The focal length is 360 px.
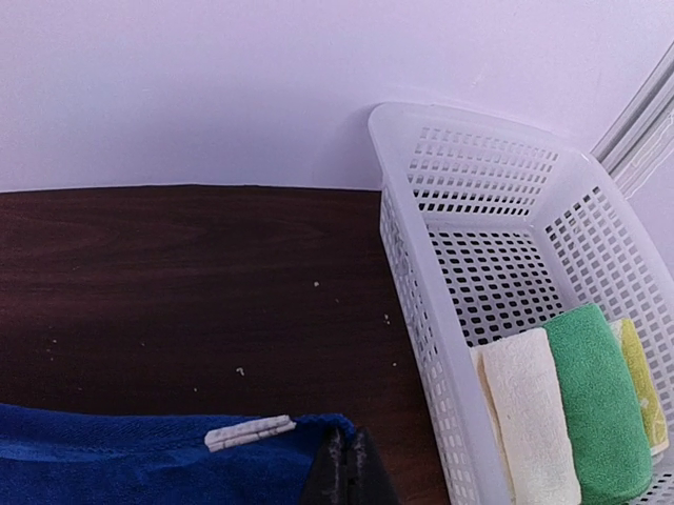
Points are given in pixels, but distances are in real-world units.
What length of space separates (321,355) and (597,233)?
288 millimetres

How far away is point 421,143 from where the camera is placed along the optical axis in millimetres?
267

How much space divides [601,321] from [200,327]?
0.952 feet

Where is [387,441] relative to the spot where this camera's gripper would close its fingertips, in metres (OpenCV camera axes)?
(0.028, 0.071, 0.119)

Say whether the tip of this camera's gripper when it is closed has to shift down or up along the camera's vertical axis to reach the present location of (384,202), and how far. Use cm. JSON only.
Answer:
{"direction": "up", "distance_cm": 9.0}

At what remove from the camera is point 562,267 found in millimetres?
325

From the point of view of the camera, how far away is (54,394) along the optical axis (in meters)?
0.167

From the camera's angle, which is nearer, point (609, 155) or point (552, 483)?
point (552, 483)

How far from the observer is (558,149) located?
0.300m

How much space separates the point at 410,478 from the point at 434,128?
0.252m

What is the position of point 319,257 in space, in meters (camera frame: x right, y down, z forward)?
(-0.018, 0.005, 0.280)

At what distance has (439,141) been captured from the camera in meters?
0.269

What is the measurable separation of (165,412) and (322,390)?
0.337 feet

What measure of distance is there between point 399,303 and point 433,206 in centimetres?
10.0

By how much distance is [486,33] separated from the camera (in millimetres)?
214

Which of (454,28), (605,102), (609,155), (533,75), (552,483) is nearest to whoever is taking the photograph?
(552,483)

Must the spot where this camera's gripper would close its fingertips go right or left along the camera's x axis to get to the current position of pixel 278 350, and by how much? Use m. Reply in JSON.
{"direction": "left", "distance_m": 0.044}

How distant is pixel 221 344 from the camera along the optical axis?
222 millimetres

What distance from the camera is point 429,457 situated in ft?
0.687

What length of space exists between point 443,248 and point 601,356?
16.4 centimetres

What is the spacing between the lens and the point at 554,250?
336 mm

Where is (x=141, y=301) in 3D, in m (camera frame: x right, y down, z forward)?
(-0.141, 0.036, 0.222)

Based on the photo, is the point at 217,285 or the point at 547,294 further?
the point at 547,294

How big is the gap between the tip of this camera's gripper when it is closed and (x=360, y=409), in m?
0.138

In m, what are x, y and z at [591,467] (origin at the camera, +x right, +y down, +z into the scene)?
(0.167, 0.145, 0.167)

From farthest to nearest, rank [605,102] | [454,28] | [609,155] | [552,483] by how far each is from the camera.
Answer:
[609,155], [605,102], [454,28], [552,483]

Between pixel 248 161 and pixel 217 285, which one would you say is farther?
pixel 248 161
